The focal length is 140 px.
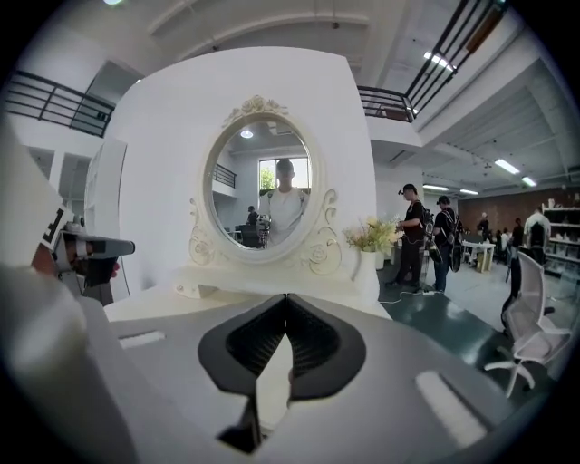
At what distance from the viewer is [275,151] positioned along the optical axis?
0.51m

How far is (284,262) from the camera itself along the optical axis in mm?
498

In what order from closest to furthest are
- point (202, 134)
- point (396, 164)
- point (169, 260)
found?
point (202, 134)
point (169, 260)
point (396, 164)

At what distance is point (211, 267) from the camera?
0.55 meters

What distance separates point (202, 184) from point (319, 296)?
0.62 metres

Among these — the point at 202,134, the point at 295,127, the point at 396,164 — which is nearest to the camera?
the point at 295,127

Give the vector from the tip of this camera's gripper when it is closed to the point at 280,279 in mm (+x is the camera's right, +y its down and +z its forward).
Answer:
(-20, 136, 376)

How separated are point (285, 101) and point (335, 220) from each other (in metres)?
0.53

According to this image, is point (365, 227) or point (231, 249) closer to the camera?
point (365, 227)

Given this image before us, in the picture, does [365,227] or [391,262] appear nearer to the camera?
[365,227]

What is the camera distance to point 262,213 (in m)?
0.54

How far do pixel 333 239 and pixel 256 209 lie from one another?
0.32 meters

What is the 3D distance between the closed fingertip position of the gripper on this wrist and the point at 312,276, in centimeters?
40.5

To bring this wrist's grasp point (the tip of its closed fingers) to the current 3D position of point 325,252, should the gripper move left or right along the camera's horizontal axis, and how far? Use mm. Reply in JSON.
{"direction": "right", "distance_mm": 139}

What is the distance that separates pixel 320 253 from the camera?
1.531 ft

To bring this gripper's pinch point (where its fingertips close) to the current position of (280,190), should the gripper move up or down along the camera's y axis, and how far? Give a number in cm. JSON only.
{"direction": "up", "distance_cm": 19.8}

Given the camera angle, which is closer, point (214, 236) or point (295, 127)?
point (295, 127)

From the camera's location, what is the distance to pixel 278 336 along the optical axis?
93 millimetres

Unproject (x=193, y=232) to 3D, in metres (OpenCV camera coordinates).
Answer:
(-0.427, 0.020, 0.550)

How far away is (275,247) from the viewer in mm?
494

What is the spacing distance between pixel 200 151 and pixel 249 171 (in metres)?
0.27

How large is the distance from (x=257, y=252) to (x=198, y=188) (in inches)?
15.35

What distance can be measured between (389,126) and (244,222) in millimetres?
2690

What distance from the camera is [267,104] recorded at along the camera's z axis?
0.45 metres

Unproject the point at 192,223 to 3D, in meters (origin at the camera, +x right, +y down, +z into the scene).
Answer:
(-0.430, -0.021, 0.547)

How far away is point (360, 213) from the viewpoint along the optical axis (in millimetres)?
469

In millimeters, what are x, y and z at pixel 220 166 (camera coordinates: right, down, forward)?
(-302, -277, 549)
